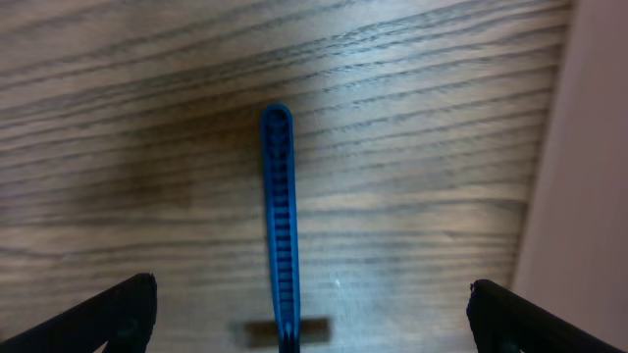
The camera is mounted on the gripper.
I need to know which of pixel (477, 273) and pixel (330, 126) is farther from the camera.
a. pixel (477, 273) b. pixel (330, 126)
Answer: a. pixel (477, 273)
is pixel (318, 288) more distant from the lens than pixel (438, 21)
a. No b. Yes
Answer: b. Yes
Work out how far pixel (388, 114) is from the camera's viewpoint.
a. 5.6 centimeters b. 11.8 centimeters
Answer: b. 11.8 centimeters
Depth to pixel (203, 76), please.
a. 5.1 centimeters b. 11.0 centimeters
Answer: b. 11.0 centimeters
